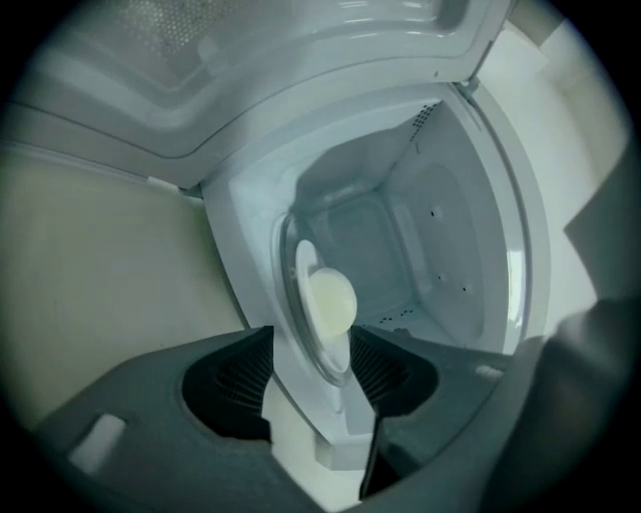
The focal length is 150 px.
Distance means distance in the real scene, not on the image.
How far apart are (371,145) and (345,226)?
20.8 cm

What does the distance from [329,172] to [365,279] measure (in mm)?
243

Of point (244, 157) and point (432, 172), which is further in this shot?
point (432, 172)

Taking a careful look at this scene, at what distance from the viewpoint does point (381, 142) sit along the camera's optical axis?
131mm

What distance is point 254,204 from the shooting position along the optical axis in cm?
12.0

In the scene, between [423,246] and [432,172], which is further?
[423,246]

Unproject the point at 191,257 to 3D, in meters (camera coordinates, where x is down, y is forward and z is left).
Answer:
(0.002, 0.095, 0.097)

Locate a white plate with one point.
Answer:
(303, 269)

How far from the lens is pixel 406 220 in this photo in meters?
0.264

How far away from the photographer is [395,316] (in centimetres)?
31.3

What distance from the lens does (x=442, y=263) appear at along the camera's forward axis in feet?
0.654

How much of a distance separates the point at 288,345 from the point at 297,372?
0.092 feet

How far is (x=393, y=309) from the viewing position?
0.327m

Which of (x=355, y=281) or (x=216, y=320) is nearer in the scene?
(x=216, y=320)

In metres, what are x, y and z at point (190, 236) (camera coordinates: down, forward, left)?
(-0.014, 0.098, 0.101)

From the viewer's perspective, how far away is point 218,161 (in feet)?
0.266

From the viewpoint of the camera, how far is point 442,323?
21.8 centimetres

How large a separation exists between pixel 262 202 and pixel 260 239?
0.043m
